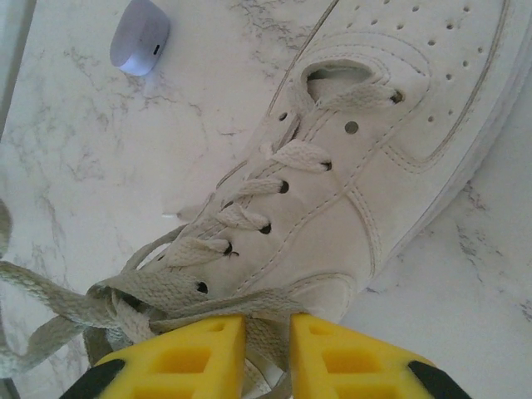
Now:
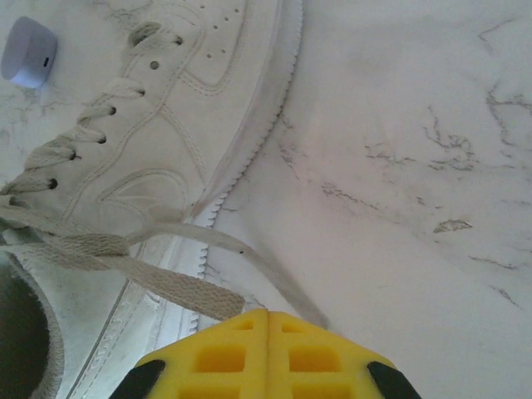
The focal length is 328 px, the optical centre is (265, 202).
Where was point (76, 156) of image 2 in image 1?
[233, 252]
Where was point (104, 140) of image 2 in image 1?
[268, 229]
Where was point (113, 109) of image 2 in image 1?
[285, 184]
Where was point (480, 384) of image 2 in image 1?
out of view
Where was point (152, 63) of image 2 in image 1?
[349, 124]
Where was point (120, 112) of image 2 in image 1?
[293, 190]
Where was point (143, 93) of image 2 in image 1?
[329, 166]
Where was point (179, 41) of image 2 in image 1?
[397, 98]
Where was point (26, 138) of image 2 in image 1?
[125, 129]
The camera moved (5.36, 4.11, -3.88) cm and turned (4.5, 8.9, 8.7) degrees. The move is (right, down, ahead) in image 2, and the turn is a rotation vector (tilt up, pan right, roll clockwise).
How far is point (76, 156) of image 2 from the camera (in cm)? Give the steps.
Same point in image 1: (233, 252)
Lens distortion: small
Corrected for the turn = (233, 252) rotated by (-4.5, -8.9, -8.7) degrees = (190, 289)
Disparity in y = 289 - 156 = 133 px
Pixels from centre = 289 - 202 = 87 px
Depth = (focal length * move down - pixels from centre * move ahead) / disparity = (328 * 4.11 - 87 * (-3.88)) / 133 = (1348.08 - (-337.56)) / 133 = 1685.64 / 133 = 12.7 cm
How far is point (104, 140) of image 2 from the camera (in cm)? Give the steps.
Same point in image 1: (268, 229)
Lens distortion: small
Corrected for the turn = (268, 229) rotated by (-4.5, -8.9, -8.7) degrees = (223, 259)
Disparity in x = 223 - 104 = 119 px
Pixels from centre = 223 - 265 = -42 px
Depth = (focal length * move right - pixels from centre * move ahead) / disparity = (328 * 5.36 - (-42) * (-3.88)) / 119 = (1758.08 - 162.96) / 119 = 1595.12 / 119 = 13.4 cm
